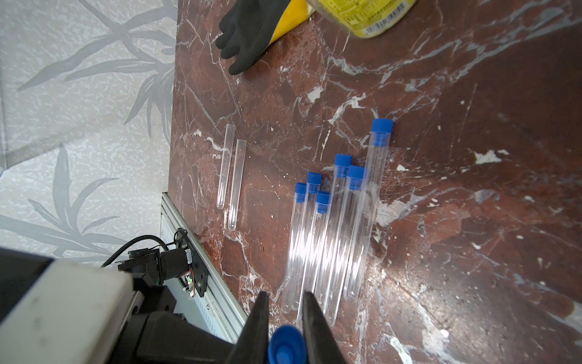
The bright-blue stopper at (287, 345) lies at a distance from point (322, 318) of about 0.02 m.
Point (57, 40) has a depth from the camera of 0.48 m.
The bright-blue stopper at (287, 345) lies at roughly 0.08 m from the camera.
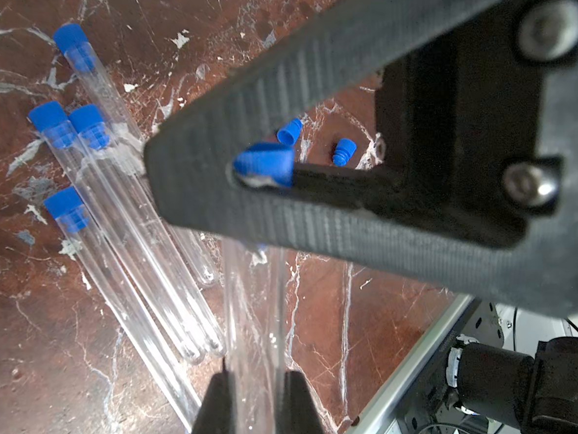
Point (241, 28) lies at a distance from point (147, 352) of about 0.22 m.
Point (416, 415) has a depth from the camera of 0.33 m.
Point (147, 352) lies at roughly 0.19 m from the camera.
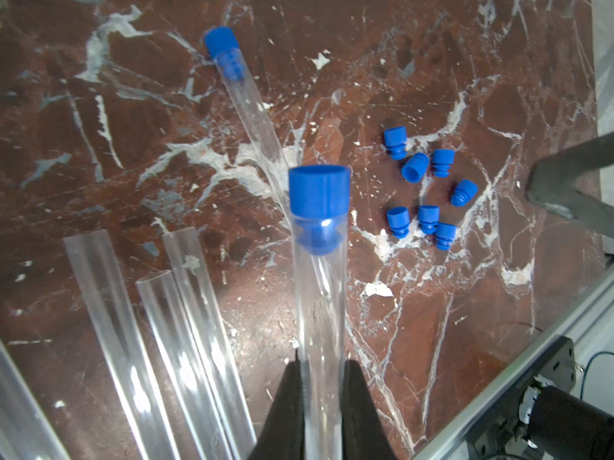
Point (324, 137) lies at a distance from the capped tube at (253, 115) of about 0.05 m.
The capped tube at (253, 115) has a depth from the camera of 0.15 m.
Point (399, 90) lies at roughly 0.19 m from the camera.
